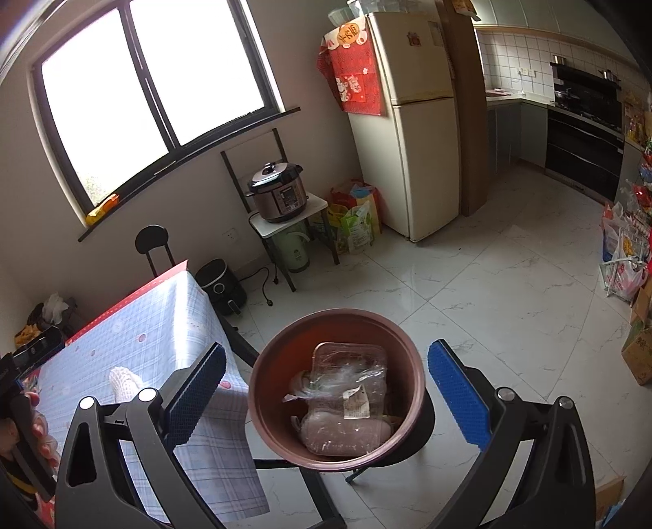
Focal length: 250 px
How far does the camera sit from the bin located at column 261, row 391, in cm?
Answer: Roughly 35.0 centimeters.
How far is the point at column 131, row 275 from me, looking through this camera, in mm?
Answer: It's about 1255 millimeters away.
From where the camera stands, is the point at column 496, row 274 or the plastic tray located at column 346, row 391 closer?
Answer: The plastic tray located at column 346, row 391, it seems.
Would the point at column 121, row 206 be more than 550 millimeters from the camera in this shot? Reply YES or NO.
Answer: YES
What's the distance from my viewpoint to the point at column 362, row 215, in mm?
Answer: 1469 millimeters from the camera.
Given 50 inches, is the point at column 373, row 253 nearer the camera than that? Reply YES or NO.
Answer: NO
